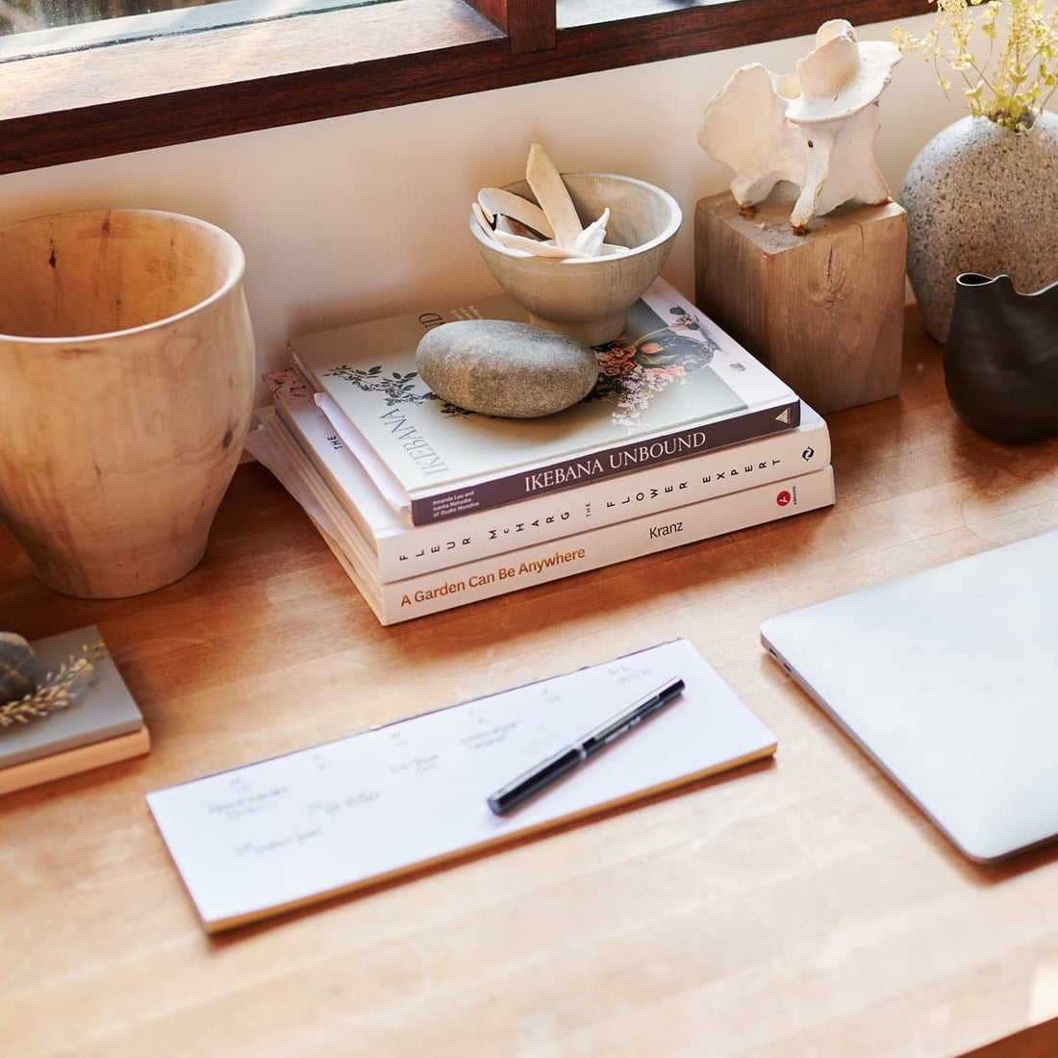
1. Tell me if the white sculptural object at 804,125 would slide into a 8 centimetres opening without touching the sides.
No.
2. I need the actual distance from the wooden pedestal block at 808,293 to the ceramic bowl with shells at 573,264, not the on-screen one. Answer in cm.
The distance is about 17 centimetres.
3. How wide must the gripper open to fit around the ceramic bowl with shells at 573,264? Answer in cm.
It's about 12 centimetres across.
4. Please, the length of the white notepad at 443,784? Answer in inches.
close to 13 inches
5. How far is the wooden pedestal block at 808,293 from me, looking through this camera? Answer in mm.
Maybe 1354 millimetres.
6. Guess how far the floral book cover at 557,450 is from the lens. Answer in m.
Estimated at 1.25 metres.
